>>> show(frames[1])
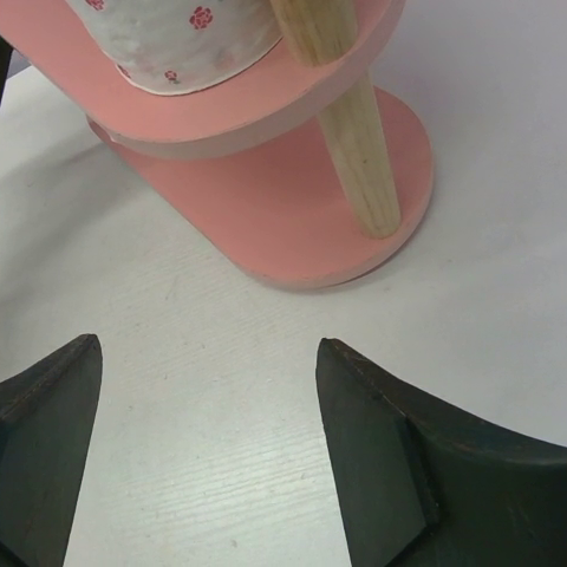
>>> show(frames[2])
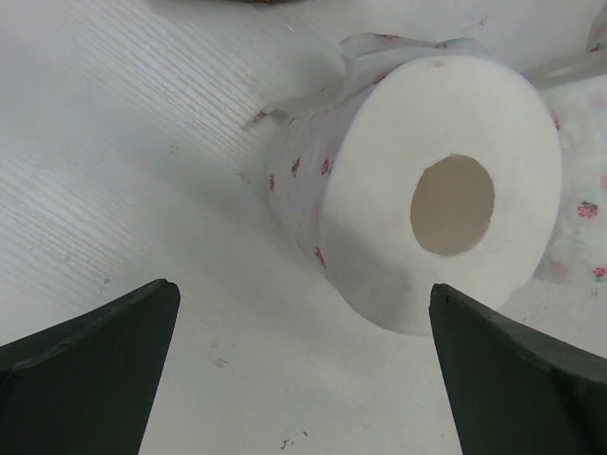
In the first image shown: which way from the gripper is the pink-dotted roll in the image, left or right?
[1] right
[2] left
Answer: 2
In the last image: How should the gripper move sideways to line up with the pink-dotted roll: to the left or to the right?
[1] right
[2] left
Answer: 1
